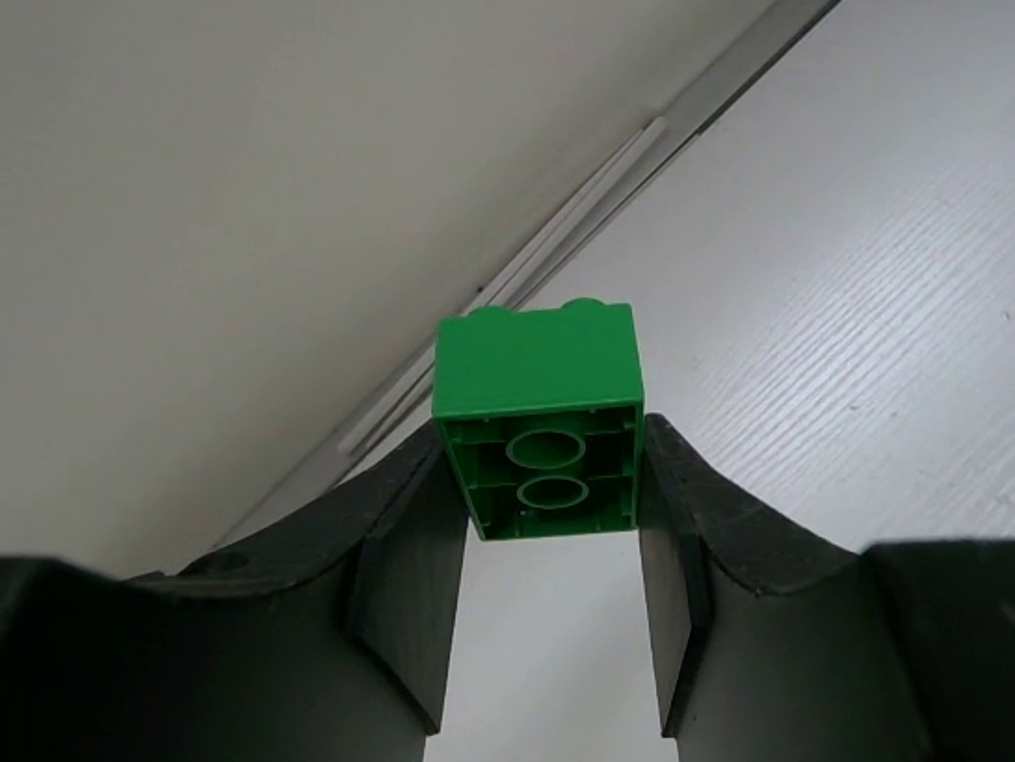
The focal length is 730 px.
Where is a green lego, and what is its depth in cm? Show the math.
Location: (540, 391)
Edge pixels: (440, 427), (642, 412)
Span in the image = sqrt((642 - 440)^2 + (427 - 412)^2) = 203 px
Real span: about 3.1 cm
Depth = focal length * real span / span in the image = 730 * 3.1 / 203 = 11.1 cm
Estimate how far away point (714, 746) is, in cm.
7.3
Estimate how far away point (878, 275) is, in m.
0.33
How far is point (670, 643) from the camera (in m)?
0.09
